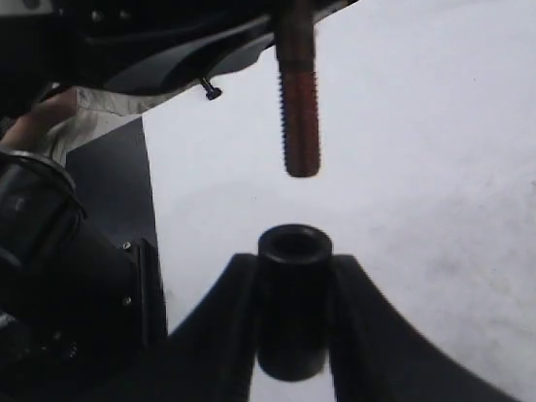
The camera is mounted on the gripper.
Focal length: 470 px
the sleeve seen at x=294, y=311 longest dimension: 3.7 cm
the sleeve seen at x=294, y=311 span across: 1.5 cm
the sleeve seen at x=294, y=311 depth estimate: 10.6 cm
